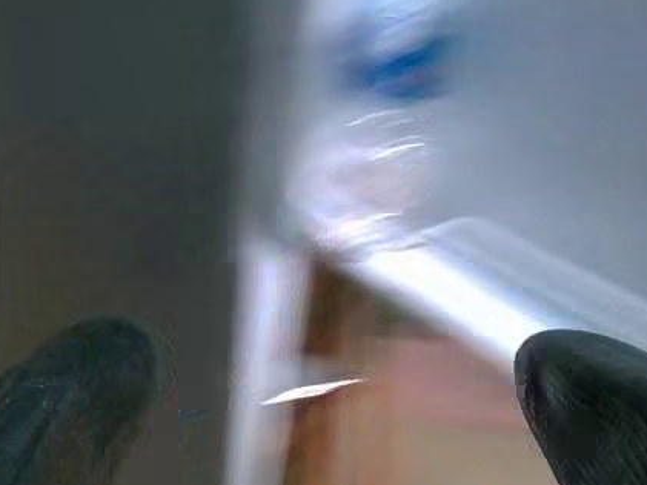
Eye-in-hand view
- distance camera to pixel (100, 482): 8 cm.
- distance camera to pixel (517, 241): 40 cm.
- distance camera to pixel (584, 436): 8 cm.
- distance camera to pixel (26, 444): 6 cm.
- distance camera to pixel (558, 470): 9 cm.
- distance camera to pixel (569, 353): 9 cm.
